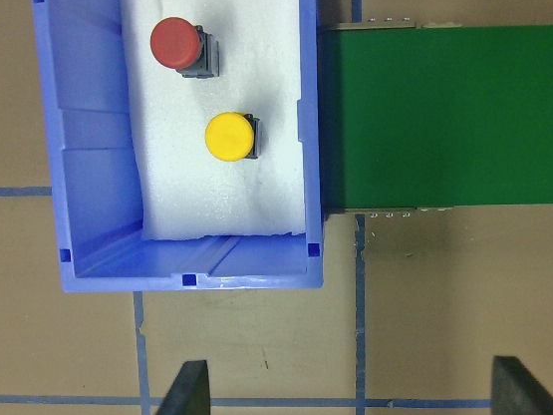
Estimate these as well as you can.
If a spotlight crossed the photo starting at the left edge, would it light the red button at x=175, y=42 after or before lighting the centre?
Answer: before
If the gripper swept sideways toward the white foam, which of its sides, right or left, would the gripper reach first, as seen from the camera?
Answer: right
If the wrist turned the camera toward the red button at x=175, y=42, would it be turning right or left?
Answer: left
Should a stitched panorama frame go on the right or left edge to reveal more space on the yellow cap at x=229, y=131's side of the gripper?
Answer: left
